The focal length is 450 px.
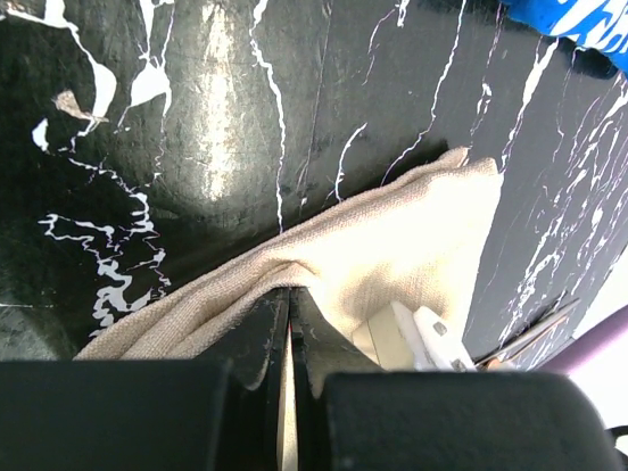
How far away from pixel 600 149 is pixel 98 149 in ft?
1.052

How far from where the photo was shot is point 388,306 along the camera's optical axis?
0.571 feet

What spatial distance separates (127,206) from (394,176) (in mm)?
100

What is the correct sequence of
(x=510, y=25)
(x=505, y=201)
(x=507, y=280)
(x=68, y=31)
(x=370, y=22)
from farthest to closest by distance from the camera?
(x=507, y=280) > (x=505, y=201) > (x=510, y=25) > (x=370, y=22) > (x=68, y=31)

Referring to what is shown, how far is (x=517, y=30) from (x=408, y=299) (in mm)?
115

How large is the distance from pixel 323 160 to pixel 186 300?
0.060 metres

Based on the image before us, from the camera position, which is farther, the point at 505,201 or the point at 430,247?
the point at 505,201

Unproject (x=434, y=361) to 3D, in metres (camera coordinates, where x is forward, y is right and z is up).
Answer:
(0.148, 0.040, -0.042)

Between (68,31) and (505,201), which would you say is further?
(505,201)

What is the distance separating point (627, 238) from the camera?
0.516 m

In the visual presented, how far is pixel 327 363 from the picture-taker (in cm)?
7.9

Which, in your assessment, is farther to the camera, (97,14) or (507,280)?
(507,280)

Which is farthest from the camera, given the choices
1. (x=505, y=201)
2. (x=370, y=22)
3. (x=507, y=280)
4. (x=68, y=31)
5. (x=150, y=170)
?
(x=507, y=280)

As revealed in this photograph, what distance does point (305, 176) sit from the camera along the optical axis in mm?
139

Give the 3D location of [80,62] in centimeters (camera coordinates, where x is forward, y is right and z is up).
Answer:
(8.4, -4.6, 3.4)

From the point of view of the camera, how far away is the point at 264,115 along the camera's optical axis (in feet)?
0.386

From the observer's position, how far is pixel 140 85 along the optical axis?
9.3 cm

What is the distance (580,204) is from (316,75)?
29.2cm

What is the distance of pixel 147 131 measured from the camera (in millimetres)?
99

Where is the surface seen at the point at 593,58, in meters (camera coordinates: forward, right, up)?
(0.227, 0.141, 0.090)

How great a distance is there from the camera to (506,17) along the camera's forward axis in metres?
0.165

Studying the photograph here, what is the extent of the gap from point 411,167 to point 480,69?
45mm

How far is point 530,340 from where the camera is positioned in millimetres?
456
